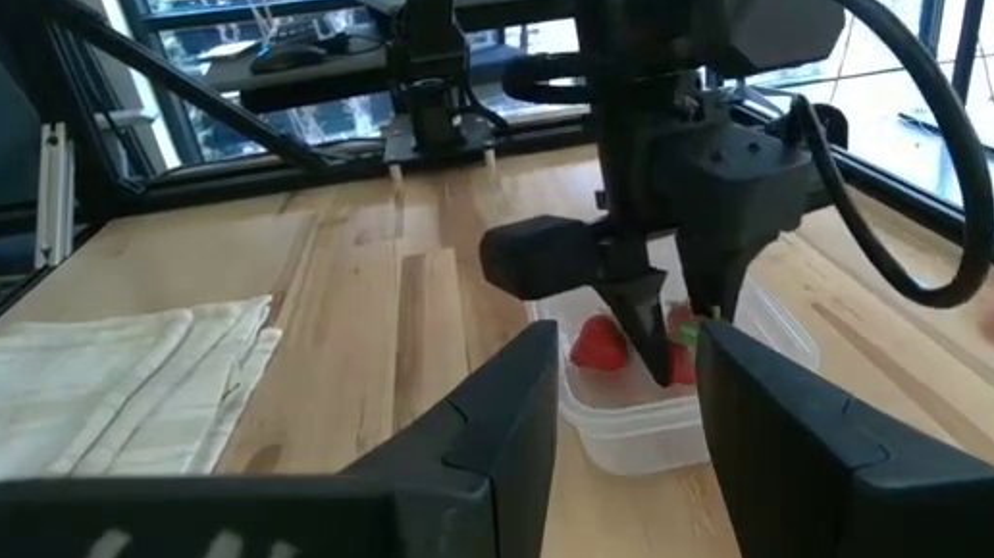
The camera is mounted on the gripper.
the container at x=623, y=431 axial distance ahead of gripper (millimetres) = 124
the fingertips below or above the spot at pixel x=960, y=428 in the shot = above
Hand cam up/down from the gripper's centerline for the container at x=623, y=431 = down
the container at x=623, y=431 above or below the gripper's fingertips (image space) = below
